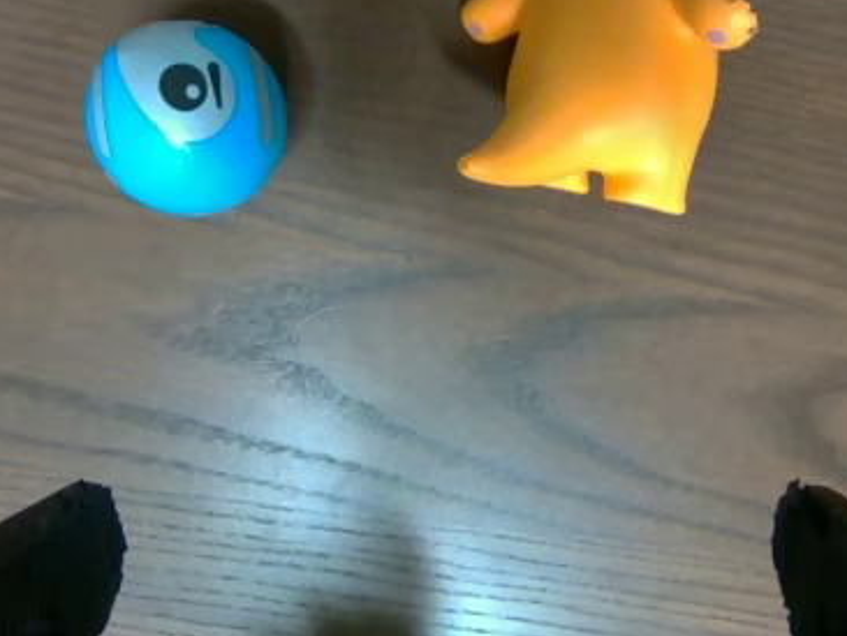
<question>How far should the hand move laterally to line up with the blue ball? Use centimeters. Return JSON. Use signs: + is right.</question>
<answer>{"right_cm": -6.9}</answer>
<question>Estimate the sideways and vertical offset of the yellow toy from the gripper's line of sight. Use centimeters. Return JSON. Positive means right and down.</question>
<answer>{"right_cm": 5.1, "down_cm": -4.4}</answer>
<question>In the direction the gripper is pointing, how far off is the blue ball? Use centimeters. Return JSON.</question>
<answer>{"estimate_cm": 13.2}</answer>
